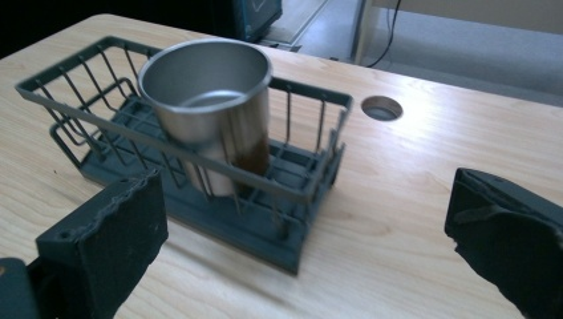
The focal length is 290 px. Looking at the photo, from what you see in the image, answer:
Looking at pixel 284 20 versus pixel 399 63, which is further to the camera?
pixel 284 20

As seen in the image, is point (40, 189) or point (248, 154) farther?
point (40, 189)

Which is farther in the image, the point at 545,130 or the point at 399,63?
the point at 399,63

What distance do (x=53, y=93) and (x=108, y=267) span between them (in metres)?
0.42

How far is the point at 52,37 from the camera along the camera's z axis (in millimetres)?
480

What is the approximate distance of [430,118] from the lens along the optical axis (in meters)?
0.34

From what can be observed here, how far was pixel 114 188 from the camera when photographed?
0.07 metres

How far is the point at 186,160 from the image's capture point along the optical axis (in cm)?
17.2

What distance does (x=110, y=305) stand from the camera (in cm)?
6.3

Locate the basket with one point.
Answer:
(199, 193)

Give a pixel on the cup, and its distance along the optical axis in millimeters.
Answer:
(213, 113), 153 millimeters

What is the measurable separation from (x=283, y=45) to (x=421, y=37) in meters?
0.92

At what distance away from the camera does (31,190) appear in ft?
0.90

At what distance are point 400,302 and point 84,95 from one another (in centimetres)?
42.6

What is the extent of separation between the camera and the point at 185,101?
0.692 ft

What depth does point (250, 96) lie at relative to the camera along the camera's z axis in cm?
15.9

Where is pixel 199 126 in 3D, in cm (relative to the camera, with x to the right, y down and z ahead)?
(-4.5, -1.8, 15.9)

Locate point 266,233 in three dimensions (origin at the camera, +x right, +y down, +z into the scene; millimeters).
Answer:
(-11, 57, 223)

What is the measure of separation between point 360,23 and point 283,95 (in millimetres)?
1513
